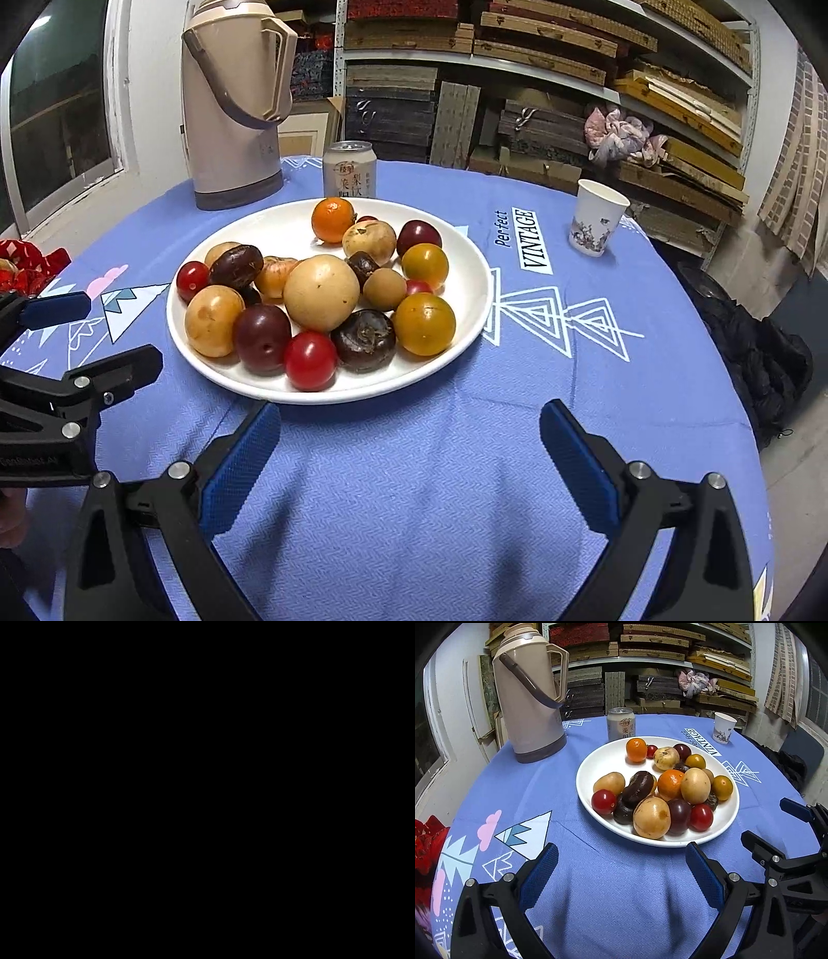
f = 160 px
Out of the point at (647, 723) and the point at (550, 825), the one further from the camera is the point at (647, 723).
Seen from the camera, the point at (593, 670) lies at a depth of 0.923 meters.
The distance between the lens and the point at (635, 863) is 0.171 meters.
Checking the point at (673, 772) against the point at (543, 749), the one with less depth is the point at (673, 772).
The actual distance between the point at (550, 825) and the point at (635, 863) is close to 0.131 meters.
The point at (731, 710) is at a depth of 1.046 meters.
